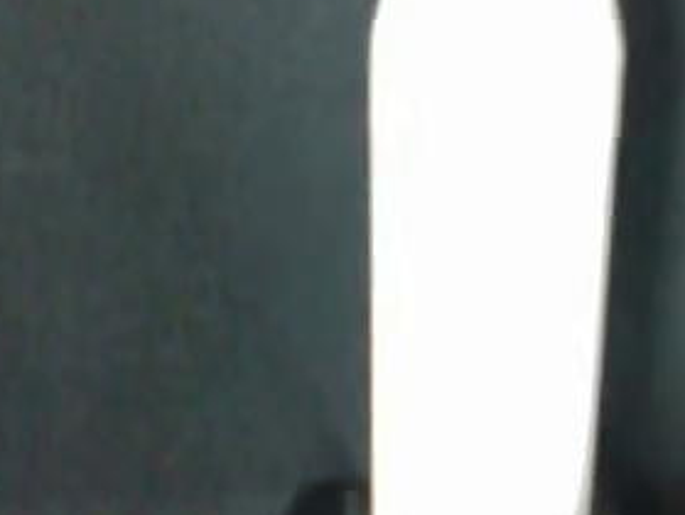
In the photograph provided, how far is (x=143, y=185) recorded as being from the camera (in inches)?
4.41

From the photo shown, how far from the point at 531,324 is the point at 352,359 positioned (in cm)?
2.5

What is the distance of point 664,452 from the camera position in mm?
120

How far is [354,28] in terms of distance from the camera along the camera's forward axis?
0.107m

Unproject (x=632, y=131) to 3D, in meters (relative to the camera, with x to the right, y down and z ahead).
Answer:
(0.022, -0.009, 0.110)

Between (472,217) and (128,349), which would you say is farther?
(128,349)

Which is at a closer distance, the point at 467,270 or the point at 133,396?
the point at 467,270

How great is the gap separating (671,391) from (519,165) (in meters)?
0.035

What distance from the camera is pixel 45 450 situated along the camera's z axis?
0.121m

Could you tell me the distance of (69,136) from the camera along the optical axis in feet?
0.362

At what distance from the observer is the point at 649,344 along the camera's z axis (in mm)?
117

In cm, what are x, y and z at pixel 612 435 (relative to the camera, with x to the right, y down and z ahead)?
(2.2, 1.4, 11.9)

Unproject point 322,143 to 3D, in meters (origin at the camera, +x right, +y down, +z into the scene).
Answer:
(-0.001, -0.008, 0.111)

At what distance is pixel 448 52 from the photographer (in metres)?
0.090

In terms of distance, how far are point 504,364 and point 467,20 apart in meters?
0.023

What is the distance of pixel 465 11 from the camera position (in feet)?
0.292

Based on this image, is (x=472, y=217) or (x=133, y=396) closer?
(x=472, y=217)

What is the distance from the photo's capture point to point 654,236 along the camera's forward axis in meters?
0.114

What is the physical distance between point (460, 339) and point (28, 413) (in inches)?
1.59

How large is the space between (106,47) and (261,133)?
0.041 ft
